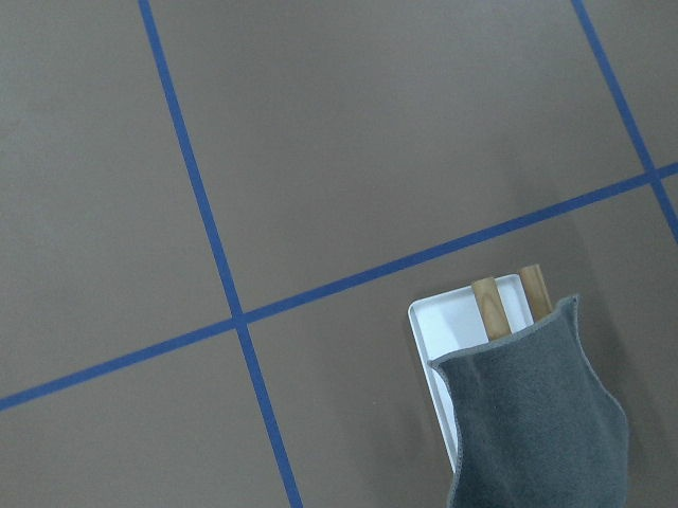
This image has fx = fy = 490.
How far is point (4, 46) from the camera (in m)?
0.487
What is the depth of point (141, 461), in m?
0.432
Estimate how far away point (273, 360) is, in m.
0.441
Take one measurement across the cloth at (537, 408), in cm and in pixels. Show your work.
Actual size ≈ 12.3 cm
Edge pixels: (456, 418), (615, 399)
Size in the image = √((615 - 456)² + (418 - 399)²) = 160 px
